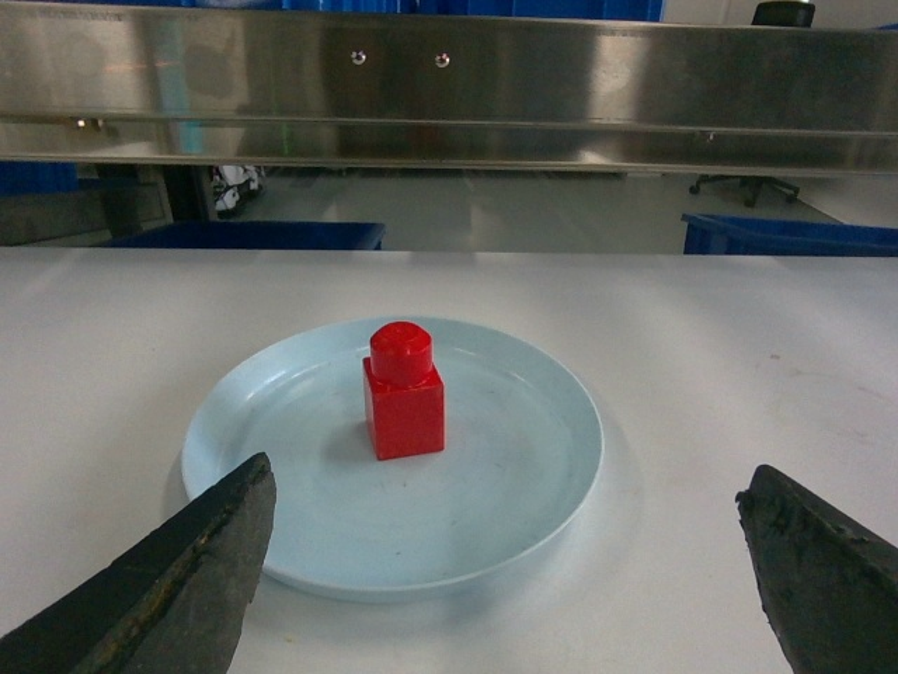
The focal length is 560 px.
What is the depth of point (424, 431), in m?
0.26
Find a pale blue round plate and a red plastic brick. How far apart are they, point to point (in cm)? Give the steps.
Pale blue round plate: pixel (535, 479), depth ≈ 25.3 cm
Red plastic brick: pixel (404, 393), depth ≈ 24.1 cm
Gap across the image ≈ 7.0 cm
Depth gap = 25.3 − 24.1 = 1.2 cm
Straight-line distance = √(gap across the image² + depth gap²) = √(7.0² + 1.2²) = 7.1 cm
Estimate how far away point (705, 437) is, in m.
0.29
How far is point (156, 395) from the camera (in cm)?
30.4
